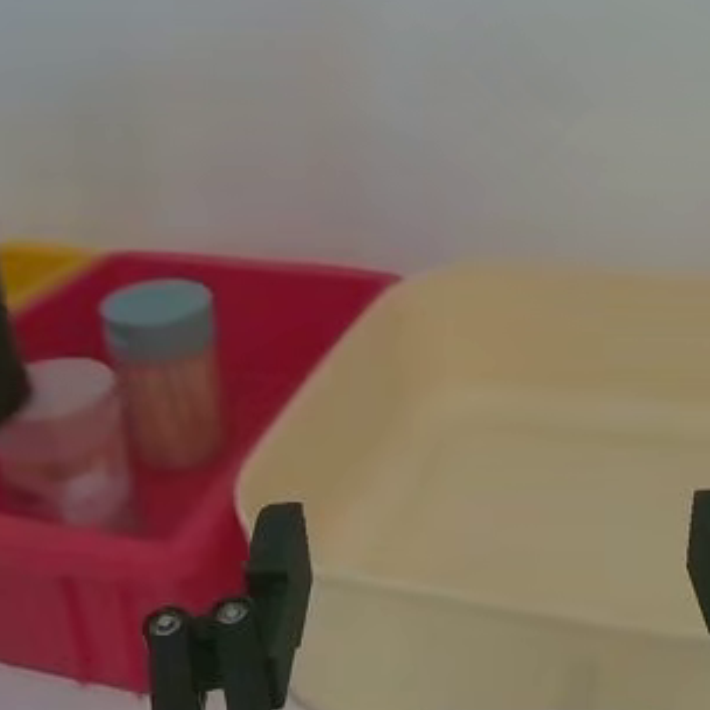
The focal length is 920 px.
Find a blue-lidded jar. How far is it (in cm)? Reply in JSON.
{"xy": [157, 370], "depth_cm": 41.4}
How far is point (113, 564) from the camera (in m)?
0.289
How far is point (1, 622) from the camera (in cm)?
32.3
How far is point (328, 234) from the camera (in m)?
0.565
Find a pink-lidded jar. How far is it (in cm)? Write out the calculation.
Location: (66, 435)
Edges: (41, 500), (111, 371)
Apparent size = √((111 − 41)² + (500 − 371)²) = 147 px
True size ≈ 5.8 cm
Depth = focal length × true size / apparent size = 920 × 5.8 / 147 = 36.3 cm
